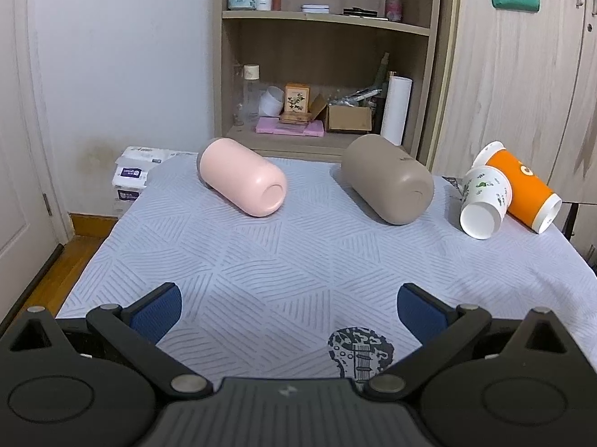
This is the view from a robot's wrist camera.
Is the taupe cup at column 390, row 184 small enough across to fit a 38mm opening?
no
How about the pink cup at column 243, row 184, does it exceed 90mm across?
no
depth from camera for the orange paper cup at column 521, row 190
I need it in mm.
Maybe 381mm.
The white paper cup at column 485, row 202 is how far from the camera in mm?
It's roughly 338mm from the lens.
